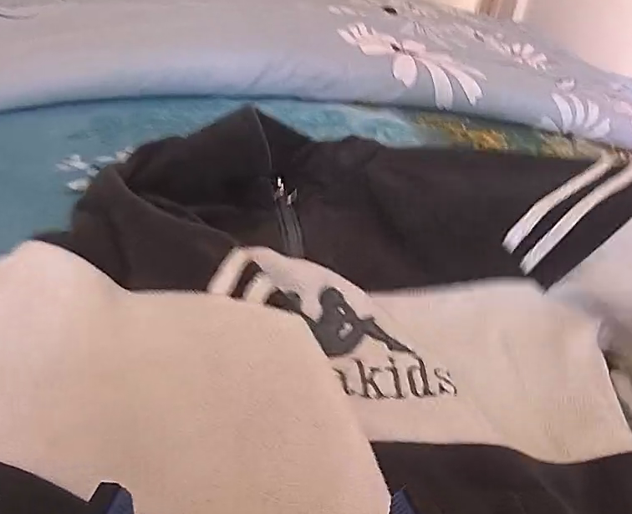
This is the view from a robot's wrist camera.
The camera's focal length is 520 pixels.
closest to lens, the spot at pixel [350, 457] or the spot at pixel [84, 250] = spot at pixel [350, 457]
line length the spot at pixel [403, 185] to the black-and-white fleece jacket @ [247, 436] (inches) = 9.6
straight-line distance the spot at pixel [182, 410] to the spot at pixel [84, 250] (inches) = 4.9
nearest pick (the spot at pixel [403, 185], the black-and-white fleece jacket @ [247, 436]) = black-and-white fleece jacket @ [247, 436]
the spot at pixel [97, 455] vs the spot at pixel [553, 33] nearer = spot at pixel [97, 455]
the spot at pixel [158, 212] depth (inches) = 11.9
